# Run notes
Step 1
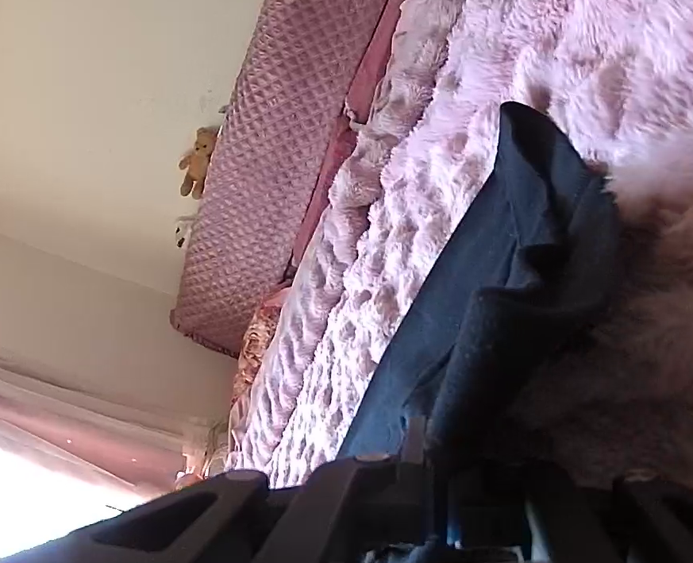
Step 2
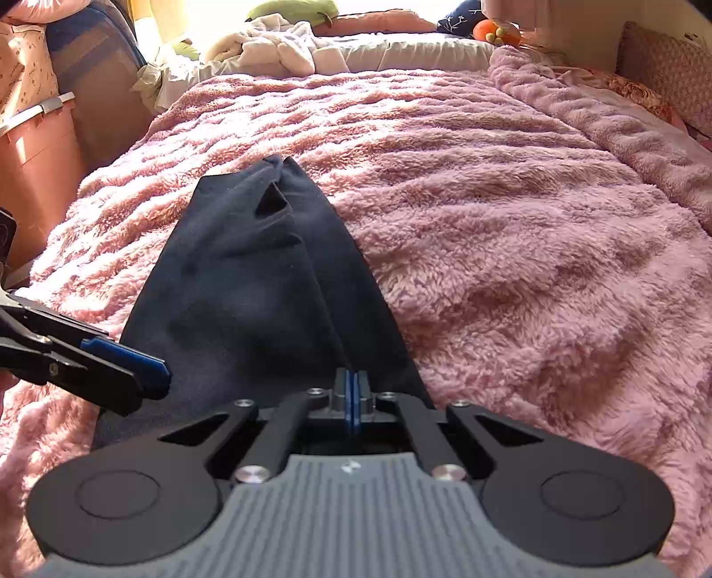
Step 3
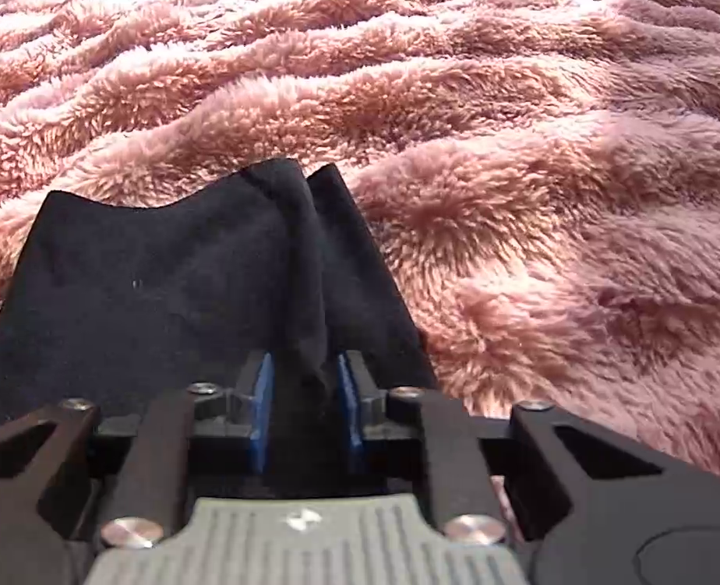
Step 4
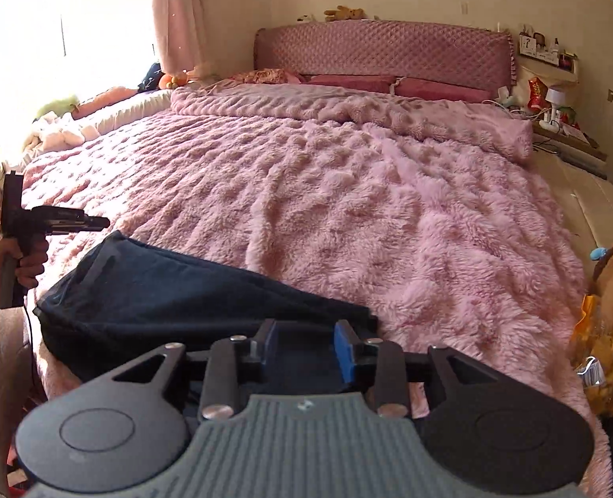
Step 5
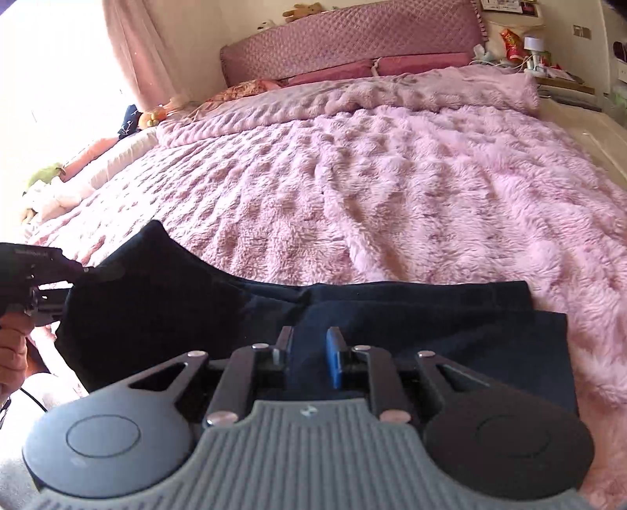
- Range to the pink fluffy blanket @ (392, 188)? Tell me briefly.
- 0.41 m, roughly.
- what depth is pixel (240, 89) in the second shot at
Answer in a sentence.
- I'd estimate 0.72 m.
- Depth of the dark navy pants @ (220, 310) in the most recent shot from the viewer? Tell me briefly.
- Somewhere near 0.25 m.
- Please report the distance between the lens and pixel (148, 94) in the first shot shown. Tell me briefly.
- 2.42 m from the camera.
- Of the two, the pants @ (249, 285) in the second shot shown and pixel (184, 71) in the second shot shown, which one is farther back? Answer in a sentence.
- Pixel (184, 71) in the second shot shown, it's more distant.
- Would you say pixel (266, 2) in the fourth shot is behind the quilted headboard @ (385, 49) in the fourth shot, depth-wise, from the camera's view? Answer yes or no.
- yes
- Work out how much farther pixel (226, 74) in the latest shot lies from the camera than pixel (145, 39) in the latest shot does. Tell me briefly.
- About 0.76 m further away.
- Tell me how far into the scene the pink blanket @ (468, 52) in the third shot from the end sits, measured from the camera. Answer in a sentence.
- I'd estimate 0.31 m.
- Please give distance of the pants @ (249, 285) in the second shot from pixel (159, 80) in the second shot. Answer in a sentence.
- The distance is about 1.00 m.
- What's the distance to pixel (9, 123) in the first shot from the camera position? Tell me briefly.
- Approximately 2.48 m.
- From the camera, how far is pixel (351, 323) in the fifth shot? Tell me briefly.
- About 0.20 m from the camera.
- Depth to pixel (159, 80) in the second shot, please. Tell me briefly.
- About 0.74 m.
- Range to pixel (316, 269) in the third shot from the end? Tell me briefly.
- Roughly 0.18 m from the viewpoint.
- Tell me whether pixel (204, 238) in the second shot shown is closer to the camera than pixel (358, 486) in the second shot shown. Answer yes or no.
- no
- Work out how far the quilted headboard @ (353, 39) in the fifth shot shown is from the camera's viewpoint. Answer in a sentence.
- It's 1.55 m away.
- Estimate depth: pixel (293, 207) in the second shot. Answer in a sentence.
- I'd estimate 0.29 m.
